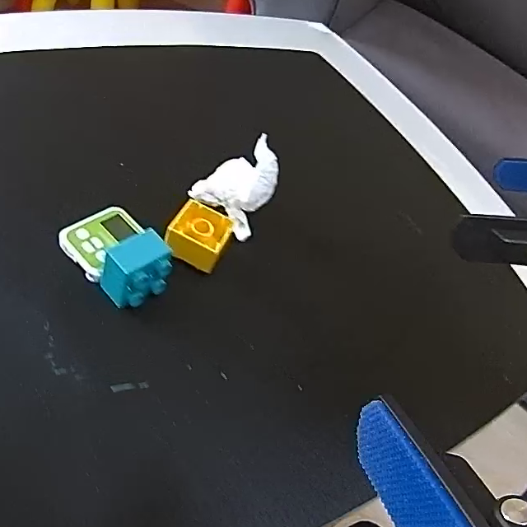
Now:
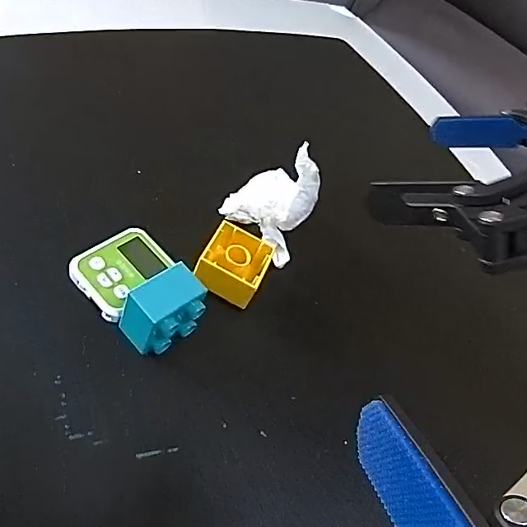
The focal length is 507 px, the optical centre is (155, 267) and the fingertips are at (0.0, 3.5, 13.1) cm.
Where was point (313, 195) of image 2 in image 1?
[272, 180]
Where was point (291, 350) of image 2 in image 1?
[251, 308]
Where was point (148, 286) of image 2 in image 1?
[122, 246]
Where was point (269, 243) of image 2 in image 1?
[232, 220]
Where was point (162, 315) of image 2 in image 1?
[134, 268]
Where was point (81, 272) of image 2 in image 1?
[69, 241]
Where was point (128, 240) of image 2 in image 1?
[109, 217]
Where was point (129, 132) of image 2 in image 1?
[115, 132]
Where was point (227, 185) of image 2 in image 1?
[199, 175]
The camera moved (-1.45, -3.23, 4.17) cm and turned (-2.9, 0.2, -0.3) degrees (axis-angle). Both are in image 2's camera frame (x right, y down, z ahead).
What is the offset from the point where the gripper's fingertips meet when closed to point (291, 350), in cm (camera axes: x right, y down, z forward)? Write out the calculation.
Same point in image 1: (251, 308)
Lens distortion: small
Without the rotation = (251, 308) rotated by (2.9, -0.2, 0.3) degrees = (249, 283)
Shift in y = 283 - 350 = -67 px
Pixels from centre = 283 - 267 = 16 px
Depth = (focal length * move down - pixels from centre * move ahead) / shift = (507 * (-3.23) - 16 * 4.17) / (-67) = (-1637.61 - 66.72) / (-67) = -1704.33 / (-67) = 25.4 cm
Right of the camera: about 7.1 cm
Down from the camera: about 4.3 cm
Offset = (right, down, depth) - fingertips = (7.1, 4.3, 25.4) - (0.0, 3.5, 13.1) = (7.1, 0.8, 12.3) cm
Would the fingertips close on that exact spot? no
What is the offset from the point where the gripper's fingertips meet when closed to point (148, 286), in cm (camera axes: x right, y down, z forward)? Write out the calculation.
Same point in image 1: (122, 246)
Lens distortion: small
Without the rotation = (122, 246) rotated by (2.9, -0.2, 0.3) degrees = (120, 220)
Shift in y = 220 - 286 = -66 px
Pixels from centre = 220 - 267 = -47 px
Depth = (focal length * move down - pixels from centre * move ahead) / shift = (507 * (-3.23) - (-47) * 4.17) / (-66) = (-1637.61 - (-195.99)) / (-66) = -1441.62 / (-66) = 21.8 cm
Right of the camera = (x - centre x) * depth / focal length = (148 - 155) * 21.8 / 507 = -0.3 cm
Down from the camera = (y - centre y) * depth / focal length = (286 - 267) * 21.8 / 507 = 0.8 cm
Offset = (right, down, depth) - fingertips = (-0.3, 0.8, 21.8) - (0.0, 3.5, 13.1) = (-0.3, -2.7, 8.7) cm
Would the fingertips close on that exact spot? no
